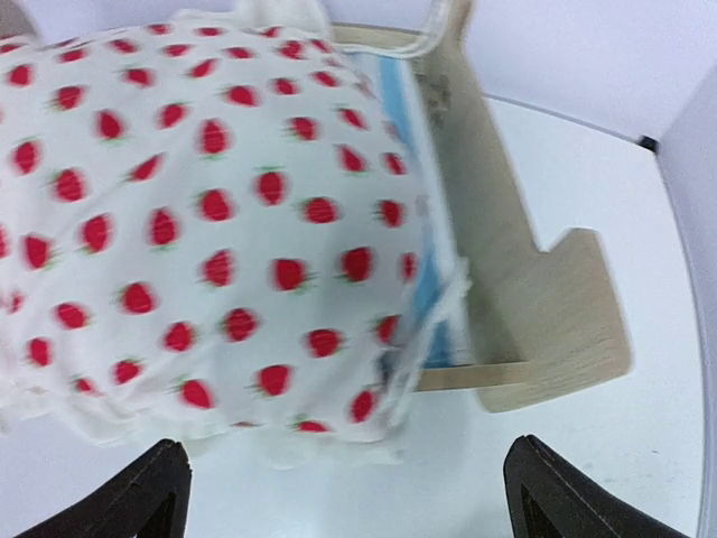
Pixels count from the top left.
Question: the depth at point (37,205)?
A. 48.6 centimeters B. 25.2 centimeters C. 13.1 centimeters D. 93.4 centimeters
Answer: C.

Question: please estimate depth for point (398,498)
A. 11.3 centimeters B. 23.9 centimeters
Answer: B.

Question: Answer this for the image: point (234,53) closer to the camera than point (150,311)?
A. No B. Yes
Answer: A.

